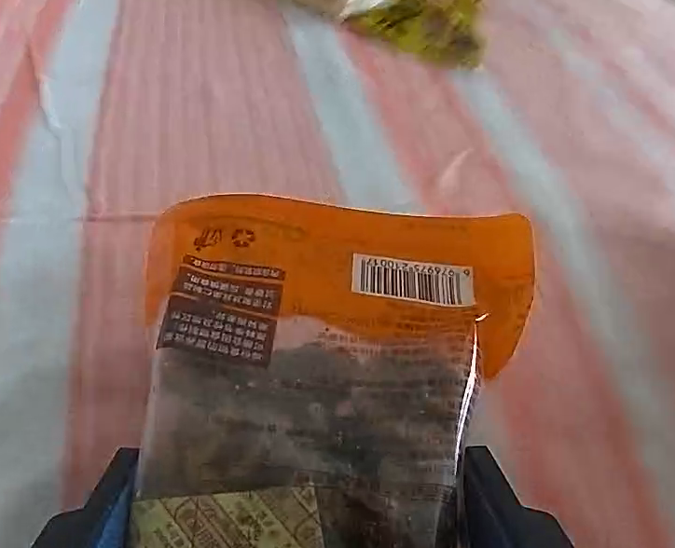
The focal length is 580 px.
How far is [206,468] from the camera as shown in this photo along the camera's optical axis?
3.56 inches

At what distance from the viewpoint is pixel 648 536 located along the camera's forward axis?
134 millimetres

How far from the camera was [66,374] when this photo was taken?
129mm

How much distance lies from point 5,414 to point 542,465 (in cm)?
13.8

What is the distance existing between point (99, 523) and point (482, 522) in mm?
62

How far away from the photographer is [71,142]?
0.601 ft

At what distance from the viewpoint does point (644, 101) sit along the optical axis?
334 millimetres

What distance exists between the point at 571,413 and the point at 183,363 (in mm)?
115

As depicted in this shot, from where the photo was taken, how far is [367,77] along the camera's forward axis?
0.250m

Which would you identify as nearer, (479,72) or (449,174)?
(449,174)

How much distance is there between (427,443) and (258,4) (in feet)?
0.854

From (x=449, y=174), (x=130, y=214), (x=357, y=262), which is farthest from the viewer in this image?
(x=449, y=174)

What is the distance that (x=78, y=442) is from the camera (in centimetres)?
11.9

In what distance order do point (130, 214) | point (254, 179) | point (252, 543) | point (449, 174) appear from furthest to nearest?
point (449, 174) → point (254, 179) → point (130, 214) → point (252, 543)

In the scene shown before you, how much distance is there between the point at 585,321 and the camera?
0.181 metres

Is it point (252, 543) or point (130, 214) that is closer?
point (252, 543)

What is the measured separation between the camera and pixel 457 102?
256mm

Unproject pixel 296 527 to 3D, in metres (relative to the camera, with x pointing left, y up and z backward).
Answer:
(0.006, -0.041, -0.087)

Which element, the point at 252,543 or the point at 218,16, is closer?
the point at 252,543

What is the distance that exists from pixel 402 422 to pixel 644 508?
9.9cm

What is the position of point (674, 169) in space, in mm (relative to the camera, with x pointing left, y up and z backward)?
(-190, 61, -281)

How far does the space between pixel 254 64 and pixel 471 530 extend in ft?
0.684

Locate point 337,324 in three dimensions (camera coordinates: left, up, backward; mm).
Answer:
(0, -9, -102)
